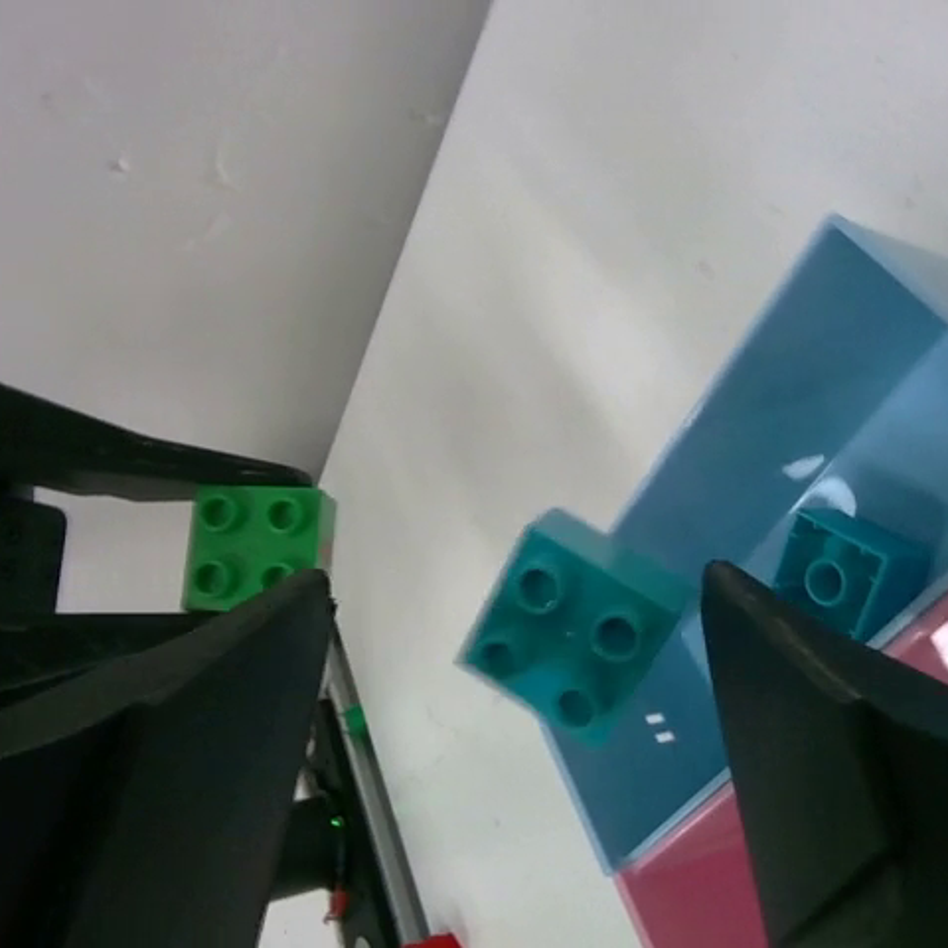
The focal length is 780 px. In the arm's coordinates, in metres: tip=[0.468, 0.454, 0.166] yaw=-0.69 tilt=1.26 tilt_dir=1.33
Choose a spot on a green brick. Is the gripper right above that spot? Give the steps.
Green brick: at (255, 534)
Where the gripper would land: (848, 581)
Offset right in the image: about -0.073 m
Offset up in the image: about 0.013 m
Image right, in the arm's axes = (cos(yaw), sin(yaw)) = (cos(-0.69), sin(-0.69)) = (0.771, -0.637)
Image up, in the arm's axes = (-sin(yaw), cos(yaw)) = (0.637, 0.771)
Move = offset right * image right + offset up * image up = -0.073 * (0.771, -0.637) + 0.013 * (0.637, 0.771) = (-0.048, 0.057) m
Goal = tip + move = (0.468, 0.454) + (-0.048, 0.057) = (0.420, 0.511) m
Distance to move = sqrt((-0.048)^2 + 0.057^2) = 0.075 m
Lined up (within 0.02 m)? 0.075 >= 0.02, so no
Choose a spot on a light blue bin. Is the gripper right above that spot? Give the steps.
Light blue bin: at (901, 394)
Where the gripper would land: (848, 581)
Offset right in the image: about 0.011 m
Offset up in the image: about 0.053 m
Image right, in the arm's axes = (cos(yaw), sin(yaw)) = (cos(-0.69), sin(-0.69)) = (0.771, -0.637)
Image up, in the arm's axes = (-sin(yaw), cos(yaw)) = (0.637, 0.771)
Move = offset right * image right + offset up * image up = 0.011 * (0.771, -0.637) + 0.053 * (0.637, 0.771) = (0.042, 0.034) m
Goal = tip + move = (0.468, 0.454) + (0.042, 0.034) = (0.510, 0.488) m
Distance to move = sqrt(0.042^2 + 0.034^2) = 0.054 m
Lined up (within 0.02 m)? 0.054 >= 0.02, so no
